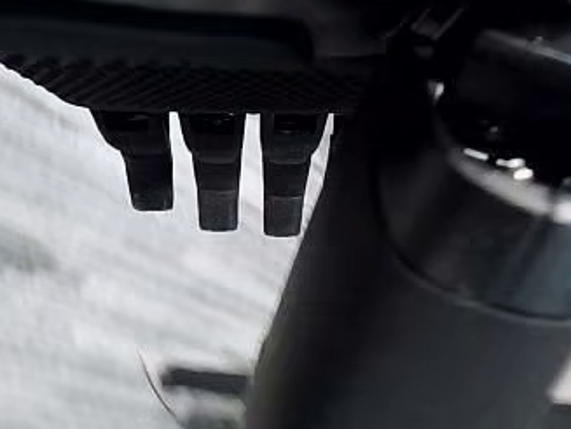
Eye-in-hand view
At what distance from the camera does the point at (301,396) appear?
6.6 centimeters

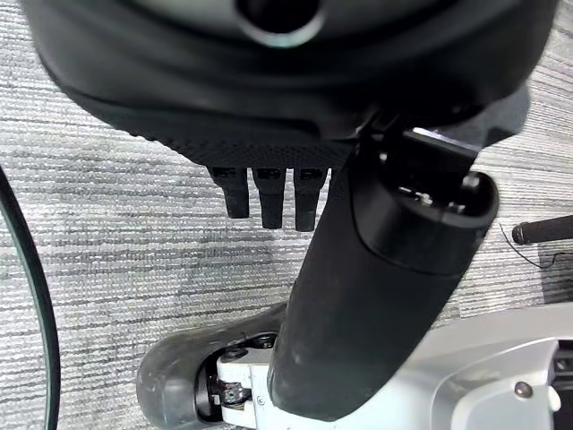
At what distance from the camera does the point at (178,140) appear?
6.4 centimeters

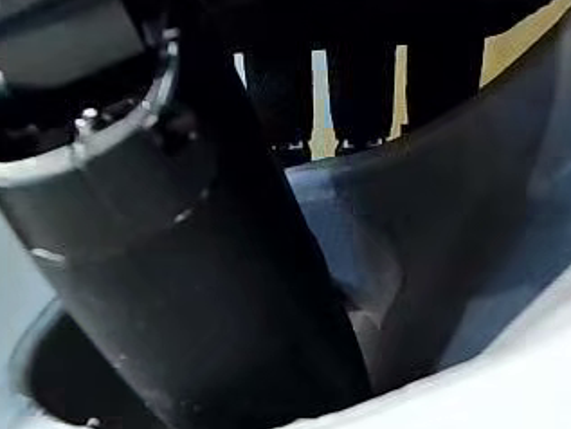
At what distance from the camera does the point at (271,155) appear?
6.7 centimeters

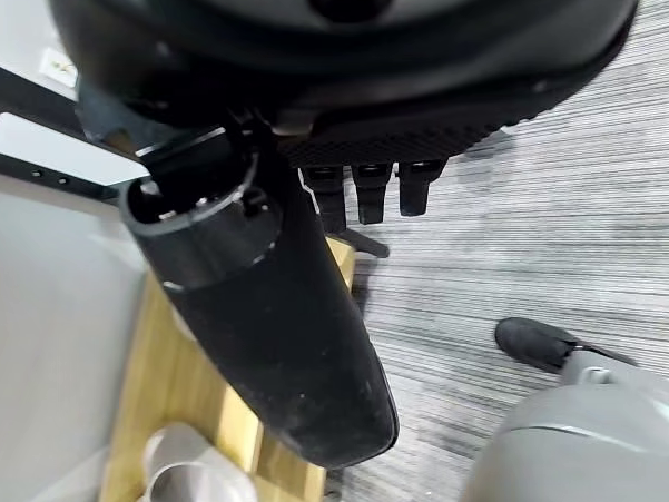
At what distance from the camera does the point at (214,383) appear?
52.1 centimeters

